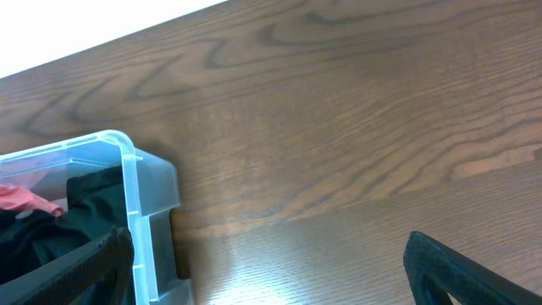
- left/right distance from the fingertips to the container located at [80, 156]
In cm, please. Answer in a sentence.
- For the fingers to line up with the container located at [80, 156], the hand should shift 22 centimetres left.
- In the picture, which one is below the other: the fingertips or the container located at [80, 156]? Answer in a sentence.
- In the picture, the fingertips are below the container located at [80, 156].
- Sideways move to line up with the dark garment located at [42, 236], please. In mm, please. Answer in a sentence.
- The lateral move that lines the hand up with the dark garment located at [42, 236] is 288 millimetres left.
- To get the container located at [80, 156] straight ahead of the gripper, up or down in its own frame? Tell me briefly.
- Shift down.
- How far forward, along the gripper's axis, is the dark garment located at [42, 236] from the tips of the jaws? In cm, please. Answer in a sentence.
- The approach-axis offset between the TCP and the dark garment located at [42, 236] is 19 centimetres.
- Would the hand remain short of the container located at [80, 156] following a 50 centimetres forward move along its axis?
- no
